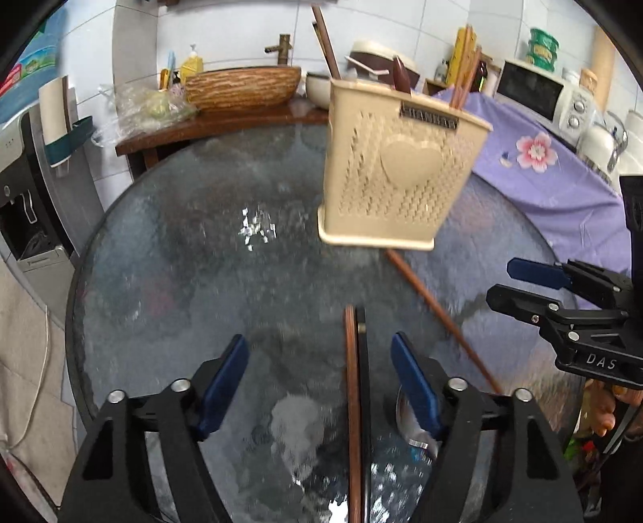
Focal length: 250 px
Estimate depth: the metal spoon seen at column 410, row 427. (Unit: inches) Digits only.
5.4
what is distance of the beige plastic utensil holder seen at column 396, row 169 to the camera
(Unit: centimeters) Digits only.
18.9
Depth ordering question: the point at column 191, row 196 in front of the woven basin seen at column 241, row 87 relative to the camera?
Yep.
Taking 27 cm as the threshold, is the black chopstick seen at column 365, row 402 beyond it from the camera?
Nope.
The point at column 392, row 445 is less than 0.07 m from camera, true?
Nope.
